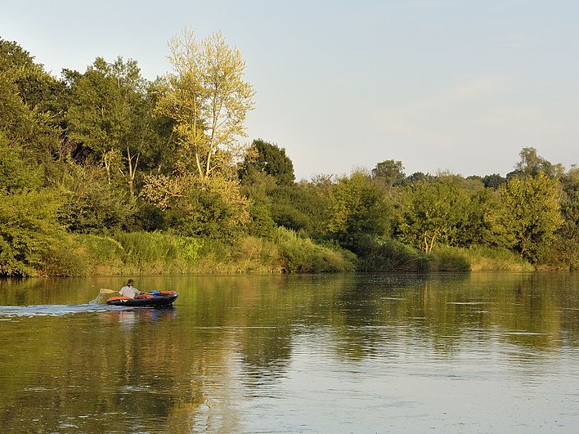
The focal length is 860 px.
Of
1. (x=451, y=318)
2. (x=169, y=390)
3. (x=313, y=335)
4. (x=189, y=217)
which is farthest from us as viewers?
(x=189, y=217)

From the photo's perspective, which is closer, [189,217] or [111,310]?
[111,310]

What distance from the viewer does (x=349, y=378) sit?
54.9 ft

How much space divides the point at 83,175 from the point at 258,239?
1402 cm

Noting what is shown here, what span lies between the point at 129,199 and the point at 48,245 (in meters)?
17.8

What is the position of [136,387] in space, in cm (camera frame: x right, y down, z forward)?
(-272, 305, 1535)

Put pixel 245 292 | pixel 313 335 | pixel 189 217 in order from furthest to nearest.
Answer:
pixel 189 217
pixel 245 292
pixel 313 335

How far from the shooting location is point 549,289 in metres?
48.5

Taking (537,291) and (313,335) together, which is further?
(537,291)

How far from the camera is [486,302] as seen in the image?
123ft

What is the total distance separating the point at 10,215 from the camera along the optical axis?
50344mm

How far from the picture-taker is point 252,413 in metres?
13.3

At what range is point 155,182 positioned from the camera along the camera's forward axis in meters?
65.7

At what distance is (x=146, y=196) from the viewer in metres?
67.4

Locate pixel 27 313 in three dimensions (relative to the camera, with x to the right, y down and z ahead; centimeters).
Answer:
(-888, 327, 2919)

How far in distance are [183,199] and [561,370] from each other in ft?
161

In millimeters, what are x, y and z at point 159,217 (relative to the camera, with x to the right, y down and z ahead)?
(-10169, 0, 67563)

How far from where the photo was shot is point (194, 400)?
46.9 feet

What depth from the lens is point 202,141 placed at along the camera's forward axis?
6631 centimetres

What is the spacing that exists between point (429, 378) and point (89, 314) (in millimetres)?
16275

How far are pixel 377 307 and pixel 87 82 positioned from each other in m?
50.4

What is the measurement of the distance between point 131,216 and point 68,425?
5468cm

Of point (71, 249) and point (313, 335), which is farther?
point (71, 249)
